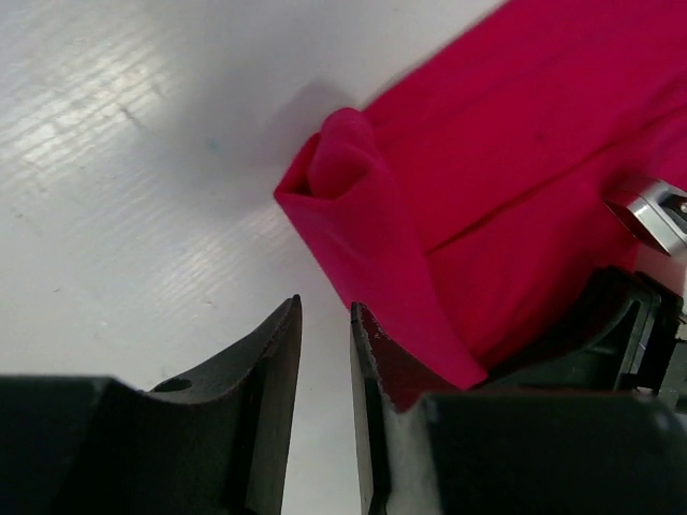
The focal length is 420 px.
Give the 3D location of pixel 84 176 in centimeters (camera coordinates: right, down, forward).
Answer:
(-11.1, -3.6, 18.0)

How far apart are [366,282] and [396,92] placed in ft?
0.31

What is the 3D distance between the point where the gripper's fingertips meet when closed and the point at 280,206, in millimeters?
71

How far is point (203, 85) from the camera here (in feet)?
0.59

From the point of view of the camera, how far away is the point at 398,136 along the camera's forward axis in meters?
0.21

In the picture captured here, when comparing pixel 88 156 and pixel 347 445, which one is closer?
pixel 88 156

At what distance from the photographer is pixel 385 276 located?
0.675 ft

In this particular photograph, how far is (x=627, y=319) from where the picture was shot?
233 millimetres

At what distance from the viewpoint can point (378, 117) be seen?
207 mm

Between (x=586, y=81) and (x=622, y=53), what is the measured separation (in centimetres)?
2.4

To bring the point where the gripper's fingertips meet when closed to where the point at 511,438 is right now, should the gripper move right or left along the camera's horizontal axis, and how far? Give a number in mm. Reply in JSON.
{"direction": "right", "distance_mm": 19}

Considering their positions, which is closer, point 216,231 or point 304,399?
point 216,231

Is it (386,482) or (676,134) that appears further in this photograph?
(676,134)

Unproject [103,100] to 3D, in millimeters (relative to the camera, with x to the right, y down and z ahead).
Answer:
(-98, -66, 170)

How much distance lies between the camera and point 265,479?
93 mm

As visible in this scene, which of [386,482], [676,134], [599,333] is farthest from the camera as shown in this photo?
[676,134]

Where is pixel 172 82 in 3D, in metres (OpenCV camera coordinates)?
(-0.071, -0.075, 0.175)

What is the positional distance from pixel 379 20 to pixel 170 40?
0.09 meters

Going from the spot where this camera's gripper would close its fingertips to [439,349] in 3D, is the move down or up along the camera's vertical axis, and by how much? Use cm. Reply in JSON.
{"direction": "down", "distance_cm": 3.6}

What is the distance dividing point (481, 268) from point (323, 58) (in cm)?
15.5

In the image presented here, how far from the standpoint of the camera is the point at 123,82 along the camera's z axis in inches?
6.69

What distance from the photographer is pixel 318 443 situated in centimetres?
28.8

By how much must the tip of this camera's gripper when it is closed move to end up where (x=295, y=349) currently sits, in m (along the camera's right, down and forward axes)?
(-0.010, 0.012, -0.008)

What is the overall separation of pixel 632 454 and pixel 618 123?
0.915 feet

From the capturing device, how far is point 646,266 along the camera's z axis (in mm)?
302

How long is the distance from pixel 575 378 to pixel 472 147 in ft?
0.51

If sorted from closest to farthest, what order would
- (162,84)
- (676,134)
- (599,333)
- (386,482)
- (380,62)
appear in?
(386,482) < (162,84) < (380,62) < (599,333) < (676,134)
